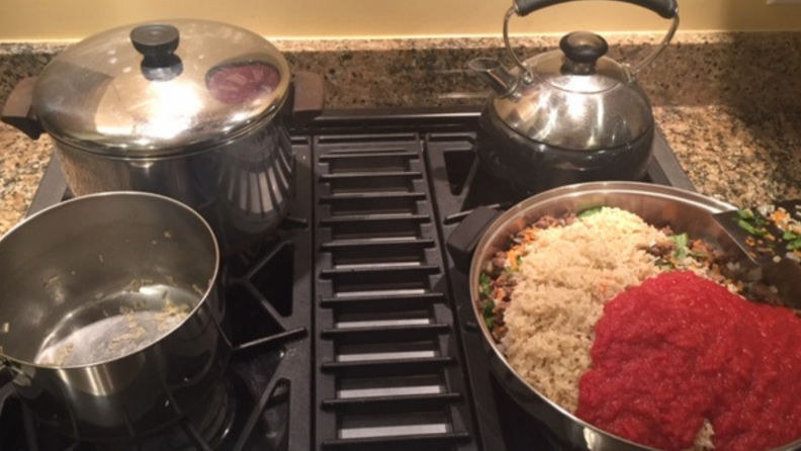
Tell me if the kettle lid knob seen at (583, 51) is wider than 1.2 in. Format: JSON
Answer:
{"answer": true}
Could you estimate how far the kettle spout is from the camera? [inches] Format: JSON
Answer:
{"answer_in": 44.7}
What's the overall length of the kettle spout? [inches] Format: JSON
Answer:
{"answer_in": 2.2}
